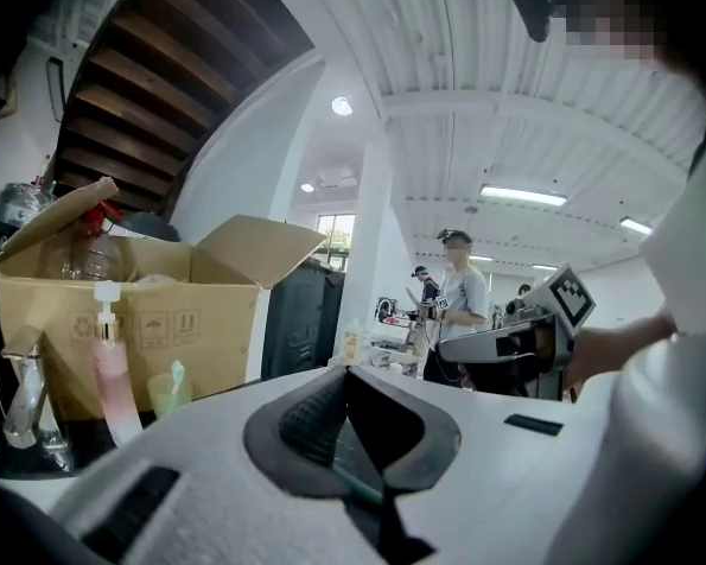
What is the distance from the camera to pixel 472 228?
11.522 ft

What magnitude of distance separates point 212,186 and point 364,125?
1.387 m

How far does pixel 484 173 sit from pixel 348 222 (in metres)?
2.947

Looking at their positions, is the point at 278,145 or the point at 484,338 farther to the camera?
the point at 278,145

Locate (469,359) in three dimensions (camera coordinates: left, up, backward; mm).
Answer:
(-120, -79, -160)

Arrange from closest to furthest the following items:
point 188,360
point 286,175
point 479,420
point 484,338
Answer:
point 479,420, point 484,338, point 188,360, point 286,175

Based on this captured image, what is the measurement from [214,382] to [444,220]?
418.3 cm

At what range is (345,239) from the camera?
4.097 m

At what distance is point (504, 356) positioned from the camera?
14.4 centimetres

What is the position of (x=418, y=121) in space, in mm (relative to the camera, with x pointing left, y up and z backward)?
(-681, 1625, -1391)

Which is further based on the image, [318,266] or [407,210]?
[407,210]

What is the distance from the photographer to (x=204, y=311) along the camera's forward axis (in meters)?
0.275

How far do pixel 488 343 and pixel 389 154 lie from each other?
188.8cm

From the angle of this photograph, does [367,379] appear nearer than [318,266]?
Yes

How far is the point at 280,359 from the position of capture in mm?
949

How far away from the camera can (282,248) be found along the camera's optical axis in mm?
510

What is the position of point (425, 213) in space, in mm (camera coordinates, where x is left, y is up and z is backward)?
(-1429, 1358, -3262)

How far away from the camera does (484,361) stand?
0.153 m

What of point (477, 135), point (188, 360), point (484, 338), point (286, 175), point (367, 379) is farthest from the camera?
point (477, 135)

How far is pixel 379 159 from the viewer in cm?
147.1

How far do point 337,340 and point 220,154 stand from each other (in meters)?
1.819

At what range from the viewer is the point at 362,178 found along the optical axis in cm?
150.8

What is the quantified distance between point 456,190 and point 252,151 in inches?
110.20
